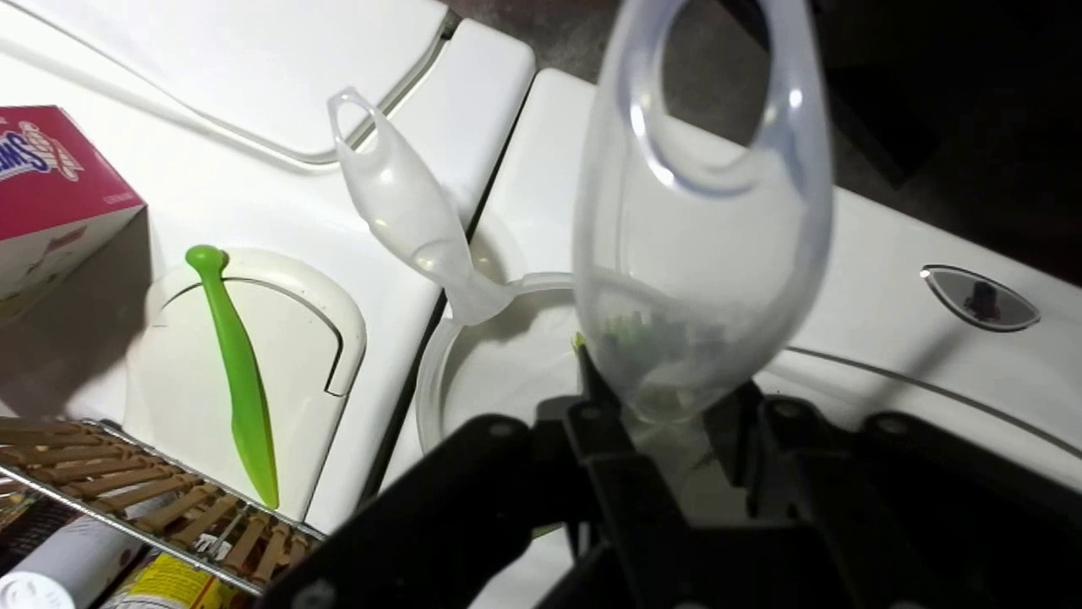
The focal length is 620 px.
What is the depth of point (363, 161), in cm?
24.2
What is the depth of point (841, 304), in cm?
41.9
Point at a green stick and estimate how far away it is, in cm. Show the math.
Position in the image: (244, 386)
Endpoints: (204, 244), (273, 508)
Apparent size = √((273 - 204)² + (508 - 244)²) = 273 px
Real size ≈ 17.5 cm
Depth = focal length · real size / apparent size = 620 · 17.5 / 273 = 39.7 cm
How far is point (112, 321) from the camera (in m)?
0.38
